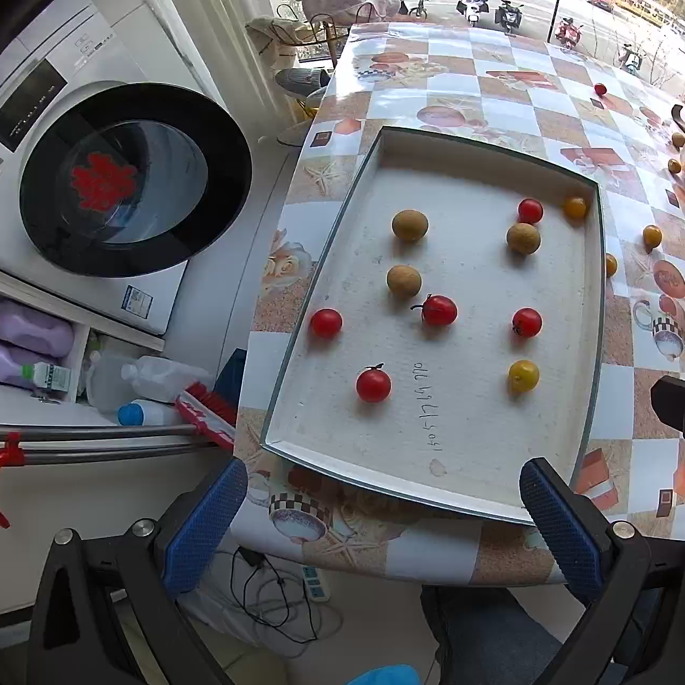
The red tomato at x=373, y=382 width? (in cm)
2.4cm, roughly.
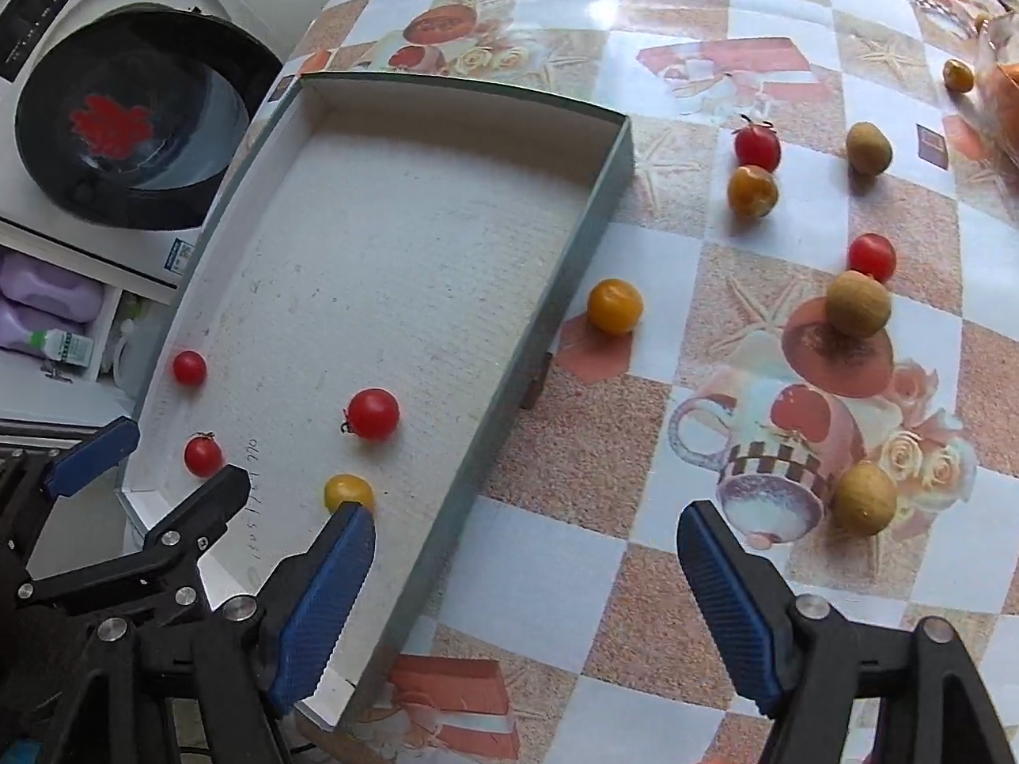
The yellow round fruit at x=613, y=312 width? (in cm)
2.1cm, roughly.
